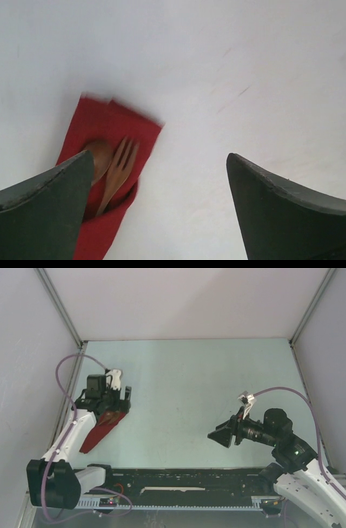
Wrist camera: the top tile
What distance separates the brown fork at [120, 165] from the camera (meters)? Approximately 0.247 meters.
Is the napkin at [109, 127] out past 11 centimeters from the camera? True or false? True
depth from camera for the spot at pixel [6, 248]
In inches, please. Close to 2.5 inches.
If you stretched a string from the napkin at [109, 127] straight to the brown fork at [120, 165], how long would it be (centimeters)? Looks like 4.3 centimeters.
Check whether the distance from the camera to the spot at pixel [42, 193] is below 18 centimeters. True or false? True
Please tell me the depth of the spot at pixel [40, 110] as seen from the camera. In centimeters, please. The camera is 25.4 centimeters from the spot at pixel [40, 110].
